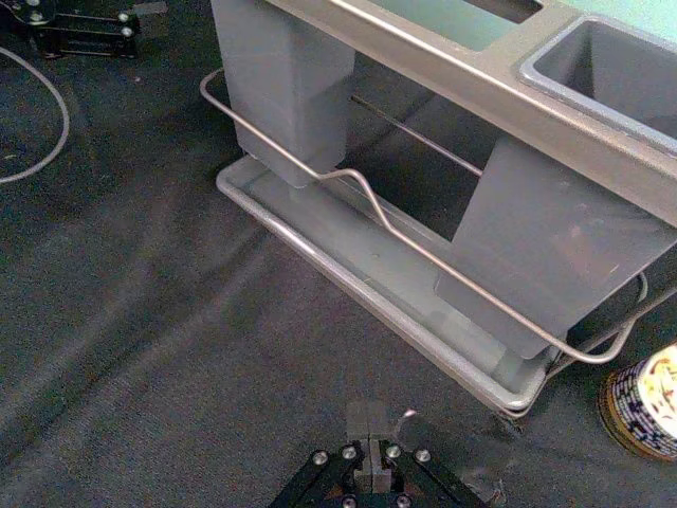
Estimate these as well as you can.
Q: The point at (261, 364) is how far from the camera?
1: 236 mm 2: 366 mm 3: 881 mm 4: 568 mm
A: 1
Q: Which is farther out, the point at (553, 147) or the point at (160, 330)?
1: the point at (160, 330) 2: the point at (553, 147)
A: 1
Q: The point at (369, 147) vs the point at (239, 456): is the first one nearer the camera?
1: Yes 2: No
A: 2
Q: Could you check if the point at (487, 377) is closer to the camera than 110 mm?
1: Yes 2: No
A: 2
Q: What distance separates the point at (357, 384) from the camera?
1: 143 mm 2: 232 mm
A: 2
